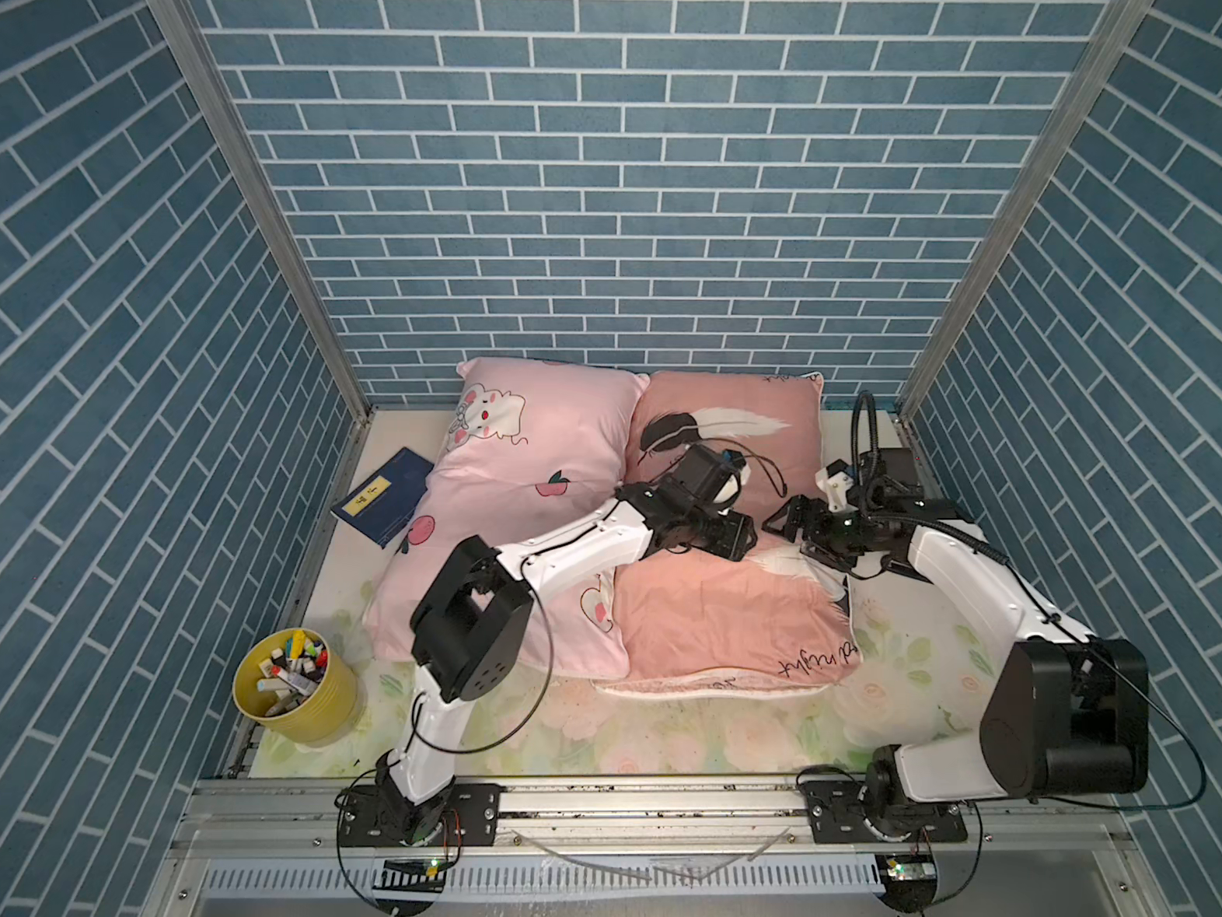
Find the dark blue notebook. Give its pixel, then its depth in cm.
(383, 506), 106.1 cm
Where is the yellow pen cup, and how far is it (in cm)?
(292, 681), 73.2 cm
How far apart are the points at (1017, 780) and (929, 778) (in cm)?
18.3
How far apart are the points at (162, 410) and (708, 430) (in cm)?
83.4
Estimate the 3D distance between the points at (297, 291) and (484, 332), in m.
0.330
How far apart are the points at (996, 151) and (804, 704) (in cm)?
88.3
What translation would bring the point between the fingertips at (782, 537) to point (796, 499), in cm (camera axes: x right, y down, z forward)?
-0.3, -6.3, -7.7
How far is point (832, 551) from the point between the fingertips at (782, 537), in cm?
10.4
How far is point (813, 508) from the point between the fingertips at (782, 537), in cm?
11.1
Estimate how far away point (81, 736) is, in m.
0.604
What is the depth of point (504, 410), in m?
1.042
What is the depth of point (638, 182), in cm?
90.6
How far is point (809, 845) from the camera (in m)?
0.739
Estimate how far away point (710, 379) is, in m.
1.182
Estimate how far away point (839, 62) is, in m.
0.775
